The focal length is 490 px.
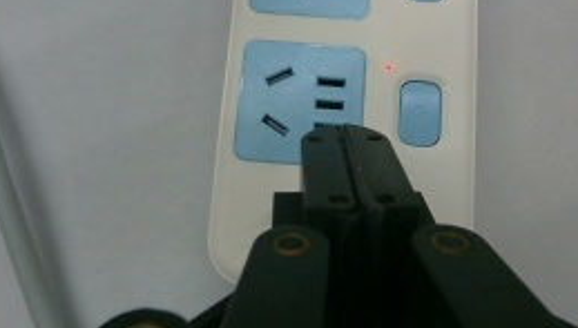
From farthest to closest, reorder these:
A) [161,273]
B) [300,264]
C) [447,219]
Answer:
[161,273] → [447,219] → [300,264]

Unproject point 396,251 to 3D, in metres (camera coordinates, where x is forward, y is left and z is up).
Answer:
(0.079, -0.017, -0.014)

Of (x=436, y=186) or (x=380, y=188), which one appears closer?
(x=380, y=188)

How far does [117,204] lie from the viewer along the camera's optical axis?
160 mm

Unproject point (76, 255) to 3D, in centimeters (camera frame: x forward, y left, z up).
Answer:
(15.9, 6.8, -2.9)

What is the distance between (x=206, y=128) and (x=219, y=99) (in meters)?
0.01

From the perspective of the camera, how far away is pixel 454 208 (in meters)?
0.13

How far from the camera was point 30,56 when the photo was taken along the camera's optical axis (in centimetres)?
16.6

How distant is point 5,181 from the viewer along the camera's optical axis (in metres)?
0.15

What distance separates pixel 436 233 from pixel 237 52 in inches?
3.19

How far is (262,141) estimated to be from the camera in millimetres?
131

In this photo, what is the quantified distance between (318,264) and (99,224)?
112 millimetres

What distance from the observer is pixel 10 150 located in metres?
0.16

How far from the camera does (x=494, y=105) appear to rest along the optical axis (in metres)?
0.16

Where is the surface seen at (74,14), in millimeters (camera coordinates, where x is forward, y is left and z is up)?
(167, 75, 52)

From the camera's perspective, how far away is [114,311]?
0.513 ft

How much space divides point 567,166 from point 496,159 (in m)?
0.02

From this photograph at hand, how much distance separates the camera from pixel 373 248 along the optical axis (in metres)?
0.08

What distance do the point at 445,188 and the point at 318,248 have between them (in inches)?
2.70

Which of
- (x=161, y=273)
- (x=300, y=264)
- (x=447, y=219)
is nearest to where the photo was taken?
(x=300, y=264)

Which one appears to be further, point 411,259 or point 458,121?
point 458,121

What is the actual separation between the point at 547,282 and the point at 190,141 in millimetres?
124

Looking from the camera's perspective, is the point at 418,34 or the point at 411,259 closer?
the point at 411,259
